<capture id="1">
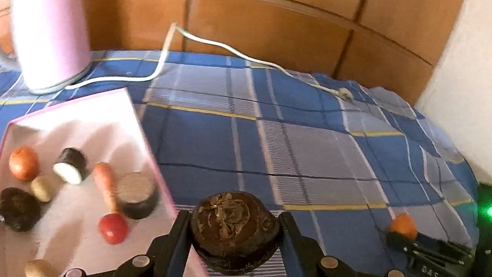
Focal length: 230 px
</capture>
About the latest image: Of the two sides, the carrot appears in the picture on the left.
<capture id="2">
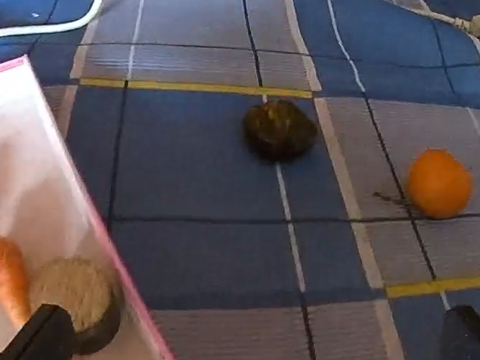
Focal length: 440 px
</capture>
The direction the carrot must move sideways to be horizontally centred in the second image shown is right.
